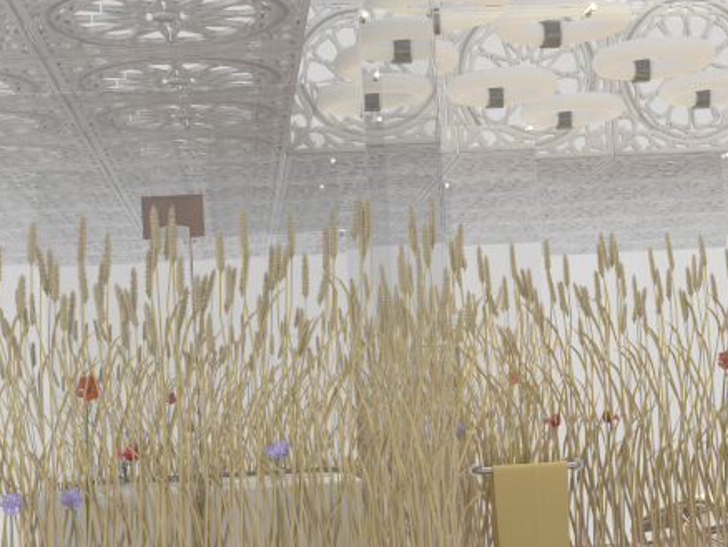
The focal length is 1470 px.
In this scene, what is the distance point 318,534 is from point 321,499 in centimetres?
10

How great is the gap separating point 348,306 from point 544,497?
5.11 feet

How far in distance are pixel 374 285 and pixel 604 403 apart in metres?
1.63

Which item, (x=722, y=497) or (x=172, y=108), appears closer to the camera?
(x=172, y=108)

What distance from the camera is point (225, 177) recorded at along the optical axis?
431cm

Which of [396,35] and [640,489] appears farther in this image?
[640,489]

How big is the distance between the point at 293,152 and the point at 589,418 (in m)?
1.88

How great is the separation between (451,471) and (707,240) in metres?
1.90

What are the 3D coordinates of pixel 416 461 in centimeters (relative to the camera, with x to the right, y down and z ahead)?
(15, 55, 428)

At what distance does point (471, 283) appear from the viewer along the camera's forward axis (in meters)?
5.61

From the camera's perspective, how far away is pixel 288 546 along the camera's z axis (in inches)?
166

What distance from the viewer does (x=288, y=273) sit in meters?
4.30

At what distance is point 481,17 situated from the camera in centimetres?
570

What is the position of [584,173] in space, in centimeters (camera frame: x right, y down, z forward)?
(84, -38, 568)

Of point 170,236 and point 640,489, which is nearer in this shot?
point 170,236

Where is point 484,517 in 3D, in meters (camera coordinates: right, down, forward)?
(0.46, 0.92, 5.53)

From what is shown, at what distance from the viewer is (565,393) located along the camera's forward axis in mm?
5597

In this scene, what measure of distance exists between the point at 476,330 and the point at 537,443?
19.3 inches

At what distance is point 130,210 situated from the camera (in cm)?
428

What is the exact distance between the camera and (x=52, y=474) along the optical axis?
4.19m

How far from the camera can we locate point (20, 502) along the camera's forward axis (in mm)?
4176
